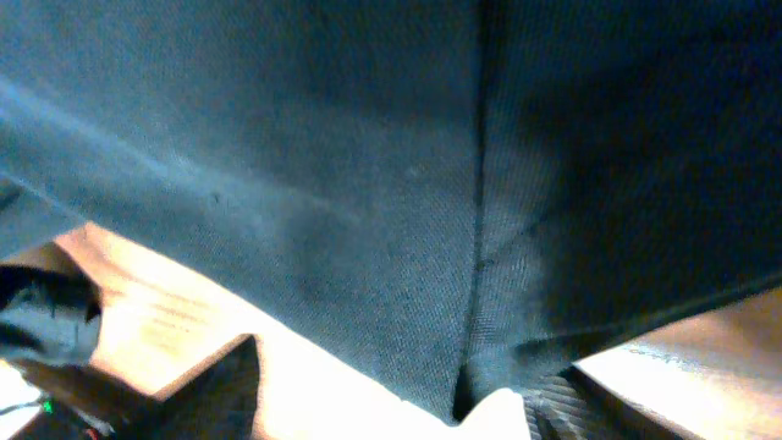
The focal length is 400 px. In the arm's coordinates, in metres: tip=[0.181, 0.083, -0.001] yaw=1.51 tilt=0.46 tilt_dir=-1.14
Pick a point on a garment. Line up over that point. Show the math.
Garment: at (466, 177)
Spot straight below the gripper: (402, 332)
Offset right in the image ≈ 0.009 m
Offset up in the image ≈ 0.045 m
Image right, in the arm's axes = (cos(yaw), sin(yaw)) = (cos(1.51), sin(1.51)) = (0.061, 0.998)
Image up, in the arm's axes = (-sin(yaw), cos(yaw)) = (-0.998, 0.061)
Move = offset right × image right + offset up × image up = 0.009 × (0.061, 0.998) + 0.045 × (-0.998, 0.061) = (-0.044, 0.012) m
Goal = tip + move = (0.181, 0.083) + (-0.044, 0.012) = (0.137, 0.095) m
Distance to move = √((-0.044)² + 0.012²) = 0.046 m
Lined up to begin with (within 0.02 m)? 0.046 ≥ 0.02, so no
